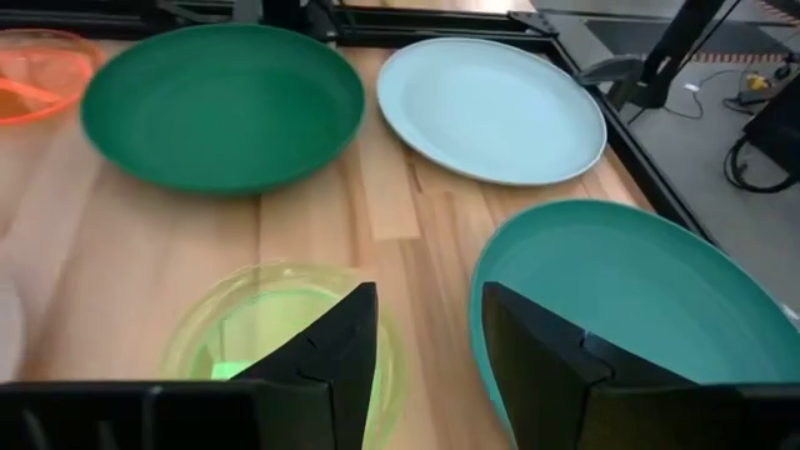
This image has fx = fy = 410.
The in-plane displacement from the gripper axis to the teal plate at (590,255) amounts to 0.156 m right and 0.089 m down.
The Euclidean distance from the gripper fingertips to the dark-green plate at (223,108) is 0.376 m.
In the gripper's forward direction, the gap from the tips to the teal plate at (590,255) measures 0.224 m.
